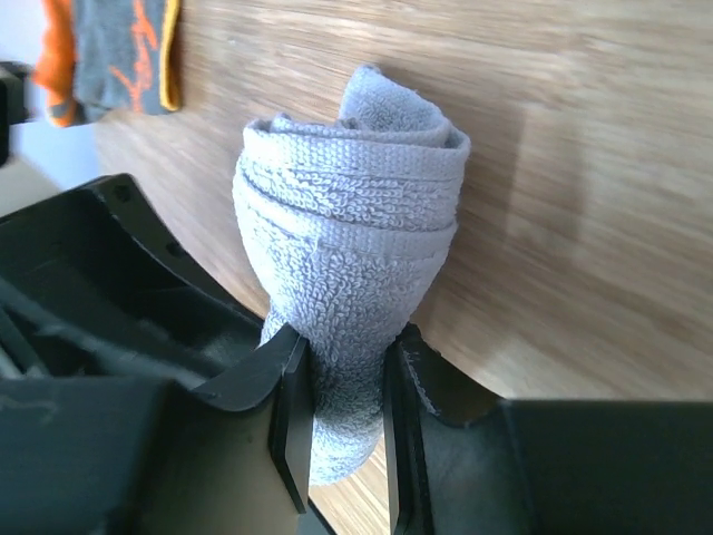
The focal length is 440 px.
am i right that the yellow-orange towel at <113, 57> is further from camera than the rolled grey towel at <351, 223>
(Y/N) Y
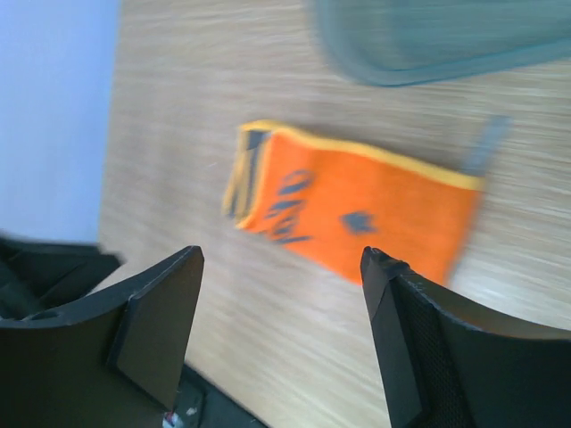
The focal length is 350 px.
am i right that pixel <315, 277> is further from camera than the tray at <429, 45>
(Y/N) Y
